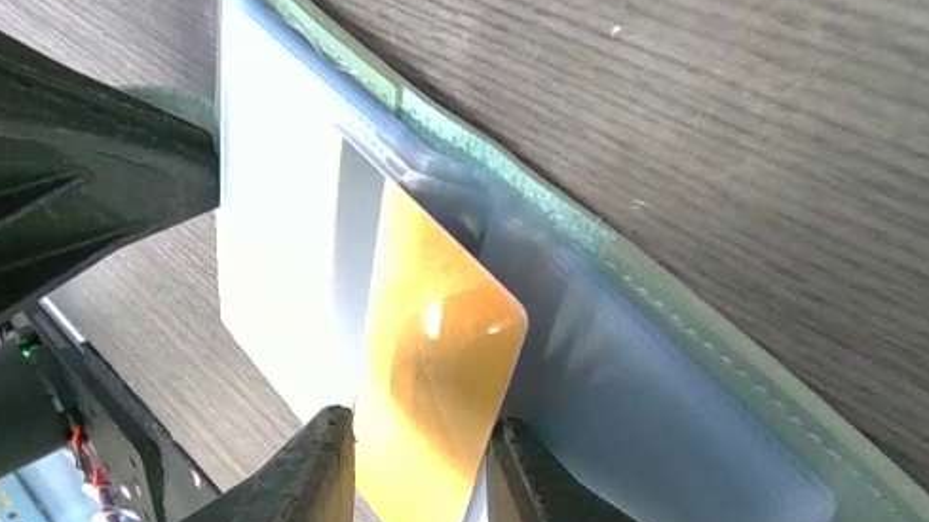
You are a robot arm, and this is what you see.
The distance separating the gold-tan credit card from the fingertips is 2.3 cm.
